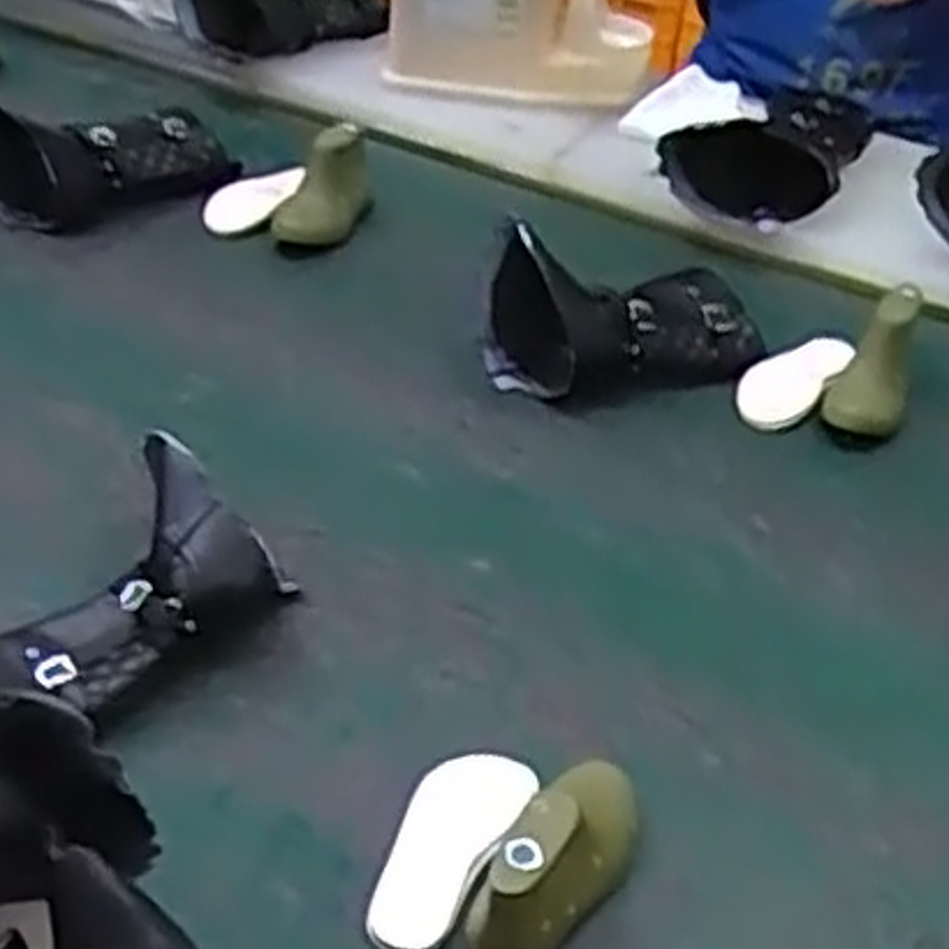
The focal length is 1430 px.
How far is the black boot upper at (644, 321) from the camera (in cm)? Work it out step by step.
Edge pixels: (490, 283), (765, 351)
Real size ≈ 21.0 cm
Size in pixels = √((765 − 490)² + (351 − 283)²) = 283 px
Distance = focal length × real size / size in pixels = 1430 × 21.0 / 283 = 106.1 cm
